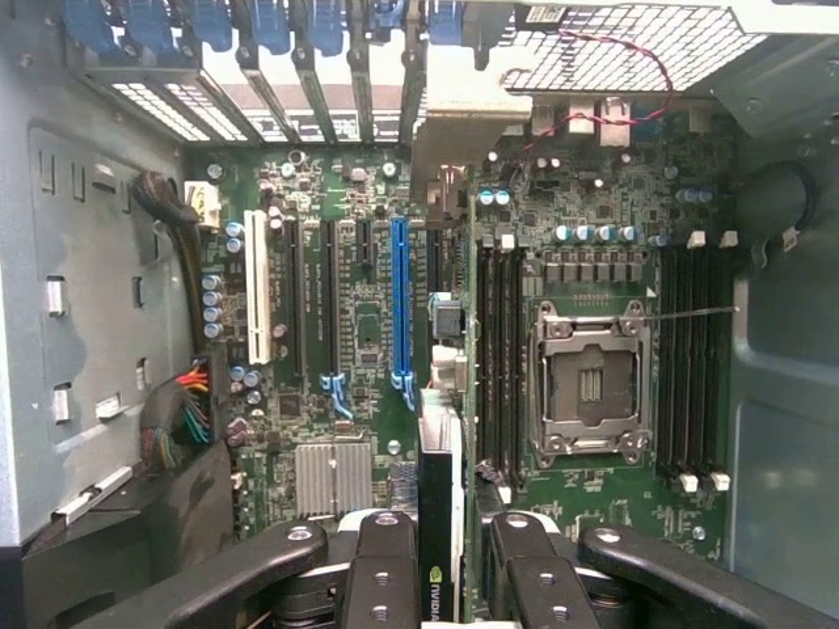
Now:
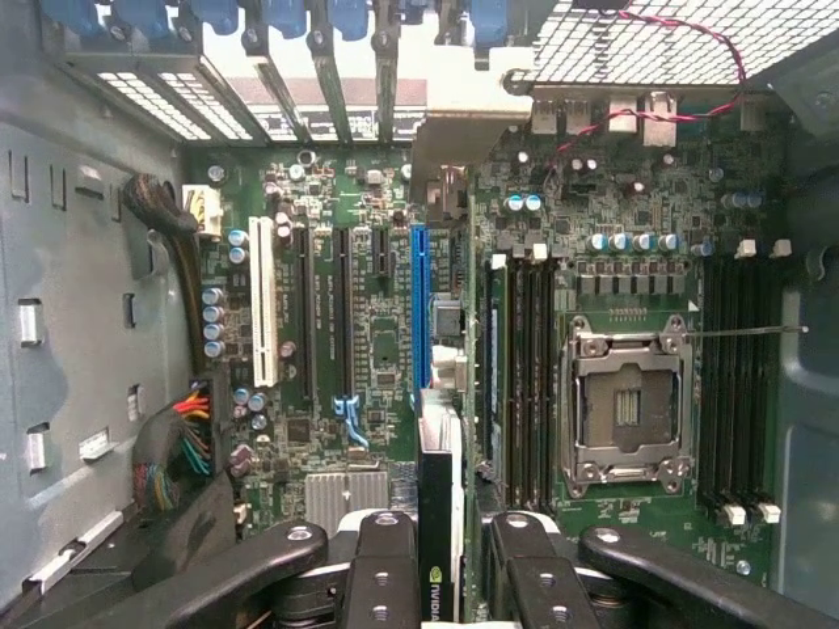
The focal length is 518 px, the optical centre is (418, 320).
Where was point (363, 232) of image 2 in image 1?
[348, 224]
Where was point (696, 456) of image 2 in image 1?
[655, 430]
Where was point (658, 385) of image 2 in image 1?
[619, 365]
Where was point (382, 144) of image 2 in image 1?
[365, 145]
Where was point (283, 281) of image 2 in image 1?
[276, 268]
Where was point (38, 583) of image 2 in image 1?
[63, 516]
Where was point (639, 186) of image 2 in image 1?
[599, 183]
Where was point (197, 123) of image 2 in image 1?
[197, 126]
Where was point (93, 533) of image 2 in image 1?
[108, 482]
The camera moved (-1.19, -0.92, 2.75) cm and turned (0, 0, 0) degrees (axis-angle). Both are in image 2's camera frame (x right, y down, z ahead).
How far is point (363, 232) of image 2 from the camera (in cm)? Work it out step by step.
Match in image 1: (348, 224)
Lens distortion: small
Corrected for the turn = (348, 224) rotated by (0, 0, 0) degrees = (348, 224)
Disparity in x = 348 - 363 = -15 px
Pixels from centre = 348 - 418 = -70 px
Depth = (focal length * move right - pixels from centre * move ahead) / disparity = (518 * (-1.19) - (-70) * 2.75) / (-15) = (-616.42 - (-192.5)) / (-15) = -423.92 / (-15) = 28.3 cm
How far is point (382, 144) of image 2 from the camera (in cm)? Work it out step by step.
Match in image 1: (365, 145)
Lens distortion: small
Corrected for the turn = (365, 145) rotated by (0, 0, 0) degrees = (365, 145)
Disparity in x = 365 - 382 = -17 px
Pixels from centre = 365 - 418 = -53 px
Depth = (focal length * move right - pixels from centre * move ahead) / disparity = (518 * (-1.19) - (-53) * 2.75) / (-17) = (-616.42 - (-145.75)) / (-17) = -470.67 / (-17) = 27.7 cm
